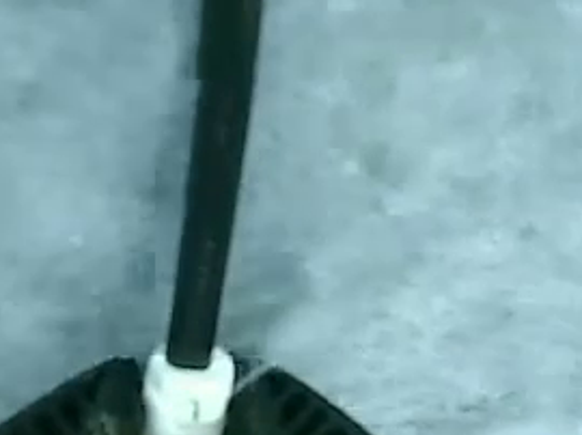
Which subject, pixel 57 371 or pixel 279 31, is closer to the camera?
pixel 279 31

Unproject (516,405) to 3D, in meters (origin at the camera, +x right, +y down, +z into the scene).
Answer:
(0.031, 0.026, 0.136)

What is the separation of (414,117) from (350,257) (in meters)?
0.022

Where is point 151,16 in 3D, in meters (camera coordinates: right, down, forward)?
(-0.013, -0.019, 0.093)

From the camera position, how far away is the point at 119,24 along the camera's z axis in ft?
0.307

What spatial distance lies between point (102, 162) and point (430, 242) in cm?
3.9

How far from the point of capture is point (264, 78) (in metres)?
0.099

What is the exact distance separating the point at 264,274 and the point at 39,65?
0.038 metres

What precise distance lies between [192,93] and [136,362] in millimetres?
42

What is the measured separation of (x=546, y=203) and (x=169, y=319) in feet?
0.157

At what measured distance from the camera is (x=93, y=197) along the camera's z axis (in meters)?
0.110

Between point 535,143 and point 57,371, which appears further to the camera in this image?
point 57,371

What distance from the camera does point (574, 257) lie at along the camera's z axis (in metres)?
0.116

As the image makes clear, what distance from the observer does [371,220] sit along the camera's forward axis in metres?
0.111

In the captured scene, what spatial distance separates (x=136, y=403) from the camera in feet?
0.380

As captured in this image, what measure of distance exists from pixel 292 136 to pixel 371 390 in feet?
0.150

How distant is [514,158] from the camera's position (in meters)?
0.105

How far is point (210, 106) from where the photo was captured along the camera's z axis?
0.100 m

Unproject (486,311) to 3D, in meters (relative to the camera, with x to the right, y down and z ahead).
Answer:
(0.024, 0.012, 0.122)

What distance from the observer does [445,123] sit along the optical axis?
10.2 centimetres

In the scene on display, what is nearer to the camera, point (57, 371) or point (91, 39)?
point (91, 39)
